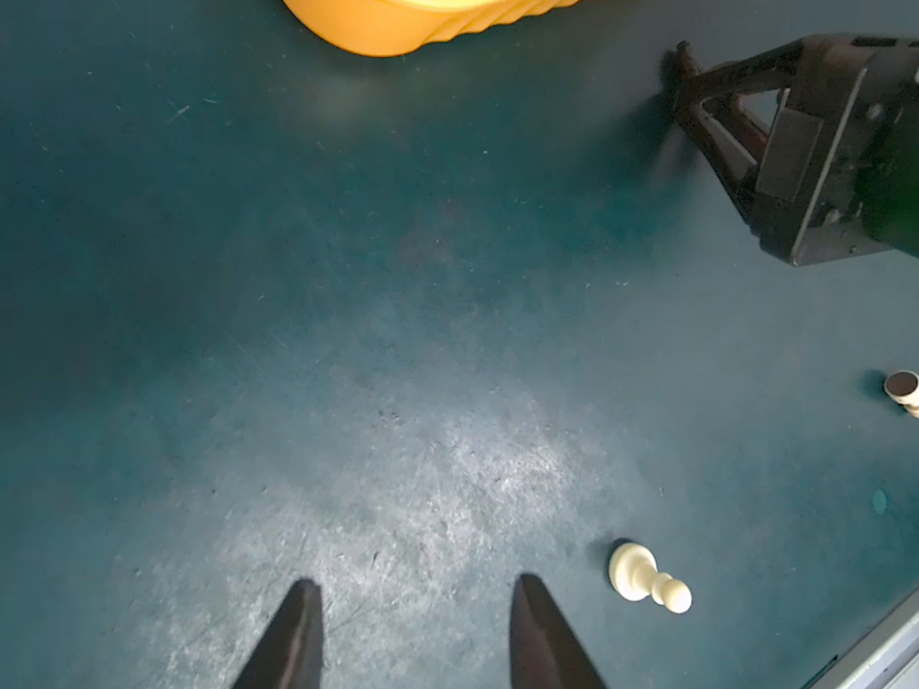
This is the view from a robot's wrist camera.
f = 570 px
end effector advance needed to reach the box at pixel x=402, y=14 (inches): 4.9
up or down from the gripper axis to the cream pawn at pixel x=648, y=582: down
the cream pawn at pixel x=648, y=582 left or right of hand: right
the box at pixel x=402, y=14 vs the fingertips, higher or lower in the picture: higher
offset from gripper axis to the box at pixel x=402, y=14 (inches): 0.1 left; 3.2 up
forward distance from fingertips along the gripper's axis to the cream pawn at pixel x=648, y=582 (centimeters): 9.6
